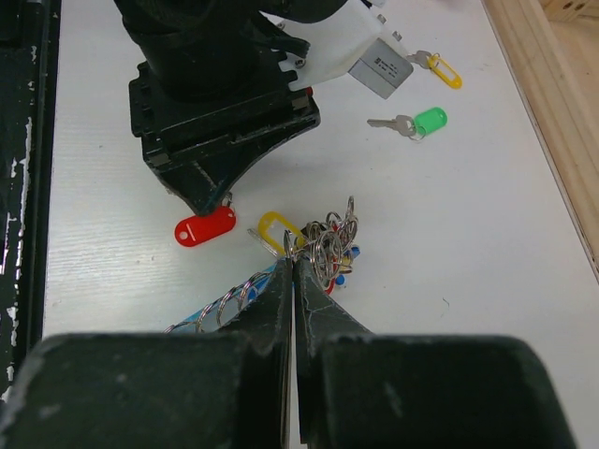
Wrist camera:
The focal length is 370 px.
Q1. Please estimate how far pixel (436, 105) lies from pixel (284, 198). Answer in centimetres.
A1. 21.3 cm.

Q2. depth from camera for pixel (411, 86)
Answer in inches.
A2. 15.6 in.

